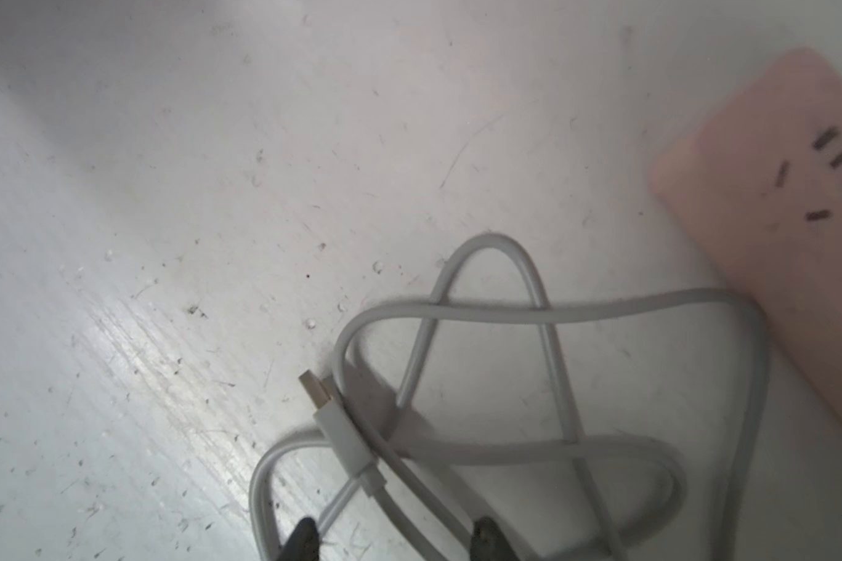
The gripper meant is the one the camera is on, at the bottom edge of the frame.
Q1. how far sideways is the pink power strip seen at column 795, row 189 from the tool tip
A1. Estimate: 10.7 cm right.

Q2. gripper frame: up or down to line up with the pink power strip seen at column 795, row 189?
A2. Shift up.

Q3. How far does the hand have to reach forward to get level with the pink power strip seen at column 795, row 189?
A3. Around 5.1 cm to go.

